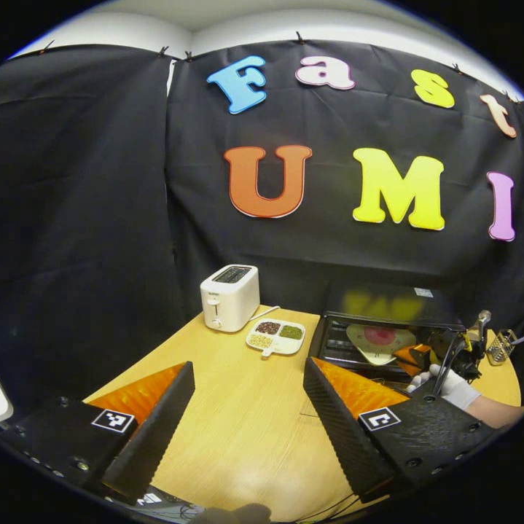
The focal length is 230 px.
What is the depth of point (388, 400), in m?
0.080
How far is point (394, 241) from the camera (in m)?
0.643
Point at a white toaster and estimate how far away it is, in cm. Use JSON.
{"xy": [229, 288], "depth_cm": 59.5}
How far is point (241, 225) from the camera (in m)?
0.807
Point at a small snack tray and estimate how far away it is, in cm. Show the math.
Pixel: (274, 337)
Edges: (247, 334), (301, 343)
Size in the image = √((301 − 247)² + (343 − 334)²) = 55 px
Actual size ≈ 14.6 cm
Depth = focal length × actual size ÷ size in the image = 230 × 14.6 ÷ 55 = 61.1 cm
